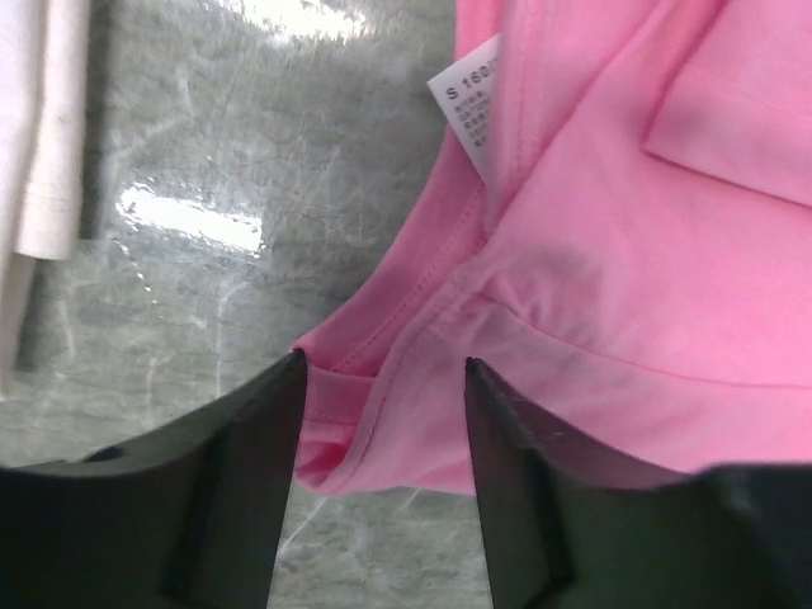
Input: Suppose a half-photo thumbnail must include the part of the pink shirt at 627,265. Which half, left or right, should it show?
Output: right
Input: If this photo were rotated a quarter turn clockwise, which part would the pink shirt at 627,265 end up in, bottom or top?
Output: bottom
